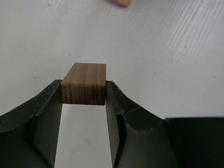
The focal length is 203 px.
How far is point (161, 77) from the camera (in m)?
0.251
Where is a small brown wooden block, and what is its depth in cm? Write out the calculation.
Pixel: (84, 79)
Edge pixels: (61, 83), (105, 84)
Size in the image = √((105 - 61)² + (84 - 83)²) = 44 px
Physical size ≈ 3.0 cm
Depth = focal length × physical size / size in the image = 203 × 3.0 / 44 = 13.8 cm
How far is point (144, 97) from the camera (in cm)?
25.4
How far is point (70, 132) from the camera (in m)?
0.260
